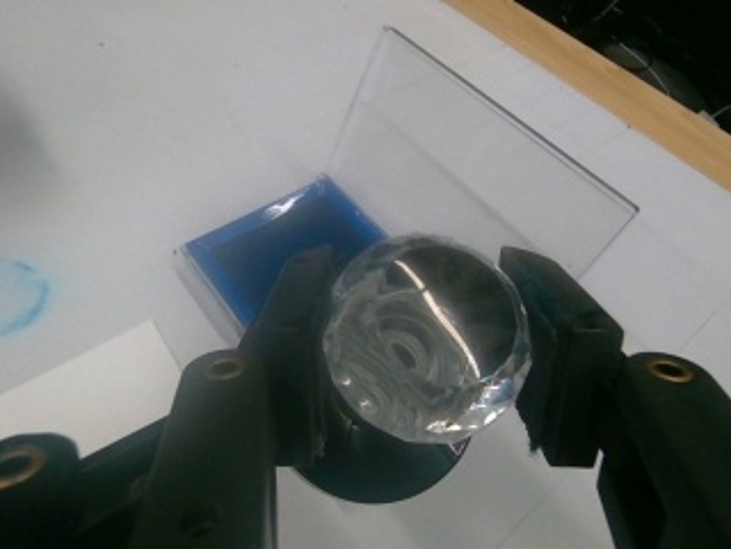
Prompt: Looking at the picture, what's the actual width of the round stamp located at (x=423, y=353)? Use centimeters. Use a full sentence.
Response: The real-world width of the round stamp located at (x=423, y=353) is close to 3.5 centimeters.

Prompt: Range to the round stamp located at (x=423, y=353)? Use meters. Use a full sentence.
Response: The round stamp located at (x=423, y=353) appears at a camera distance of 0.085 meters.

